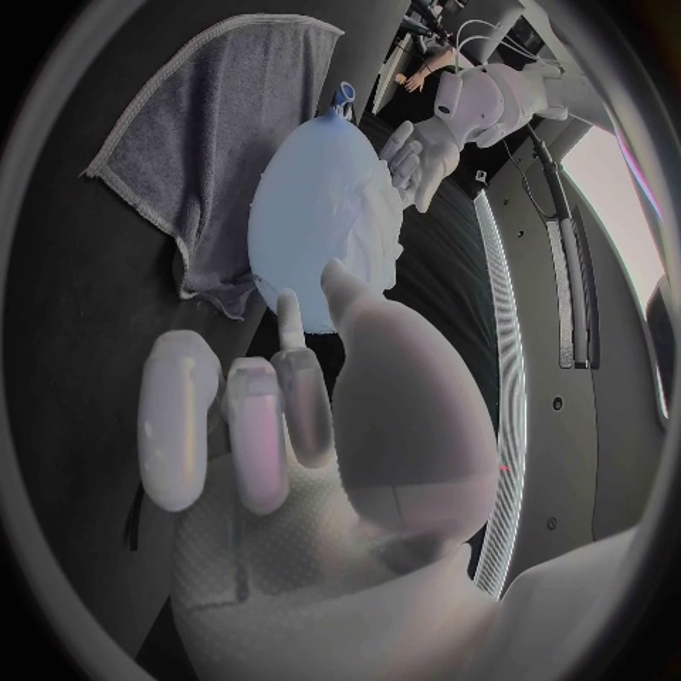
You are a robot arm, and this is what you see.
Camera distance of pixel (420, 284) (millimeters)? About 1116 mm from the camera.
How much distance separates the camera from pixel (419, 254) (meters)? Its depth is about 1.198 m.
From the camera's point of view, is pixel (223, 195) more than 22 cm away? Nope
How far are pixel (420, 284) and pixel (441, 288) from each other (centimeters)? Looks like 20.9 cm.
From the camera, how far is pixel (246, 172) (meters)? Pixel (246, 172) sits about 0.145 m away.
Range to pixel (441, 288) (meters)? That's 1.183 m.
